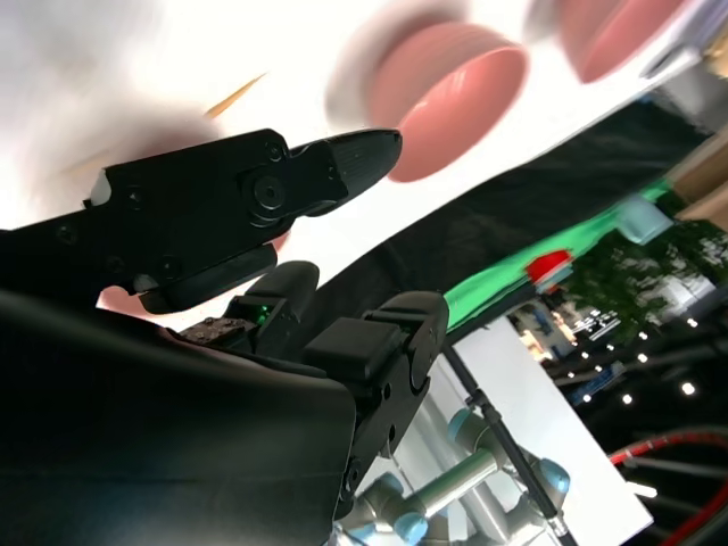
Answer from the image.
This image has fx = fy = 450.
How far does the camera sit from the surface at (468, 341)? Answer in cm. 206.6
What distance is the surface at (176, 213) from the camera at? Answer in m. 0.080
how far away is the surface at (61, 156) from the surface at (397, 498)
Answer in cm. 136.3
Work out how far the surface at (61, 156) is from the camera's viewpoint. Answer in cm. 21.3
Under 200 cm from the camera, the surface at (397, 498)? yep
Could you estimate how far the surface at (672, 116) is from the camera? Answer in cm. 91.9
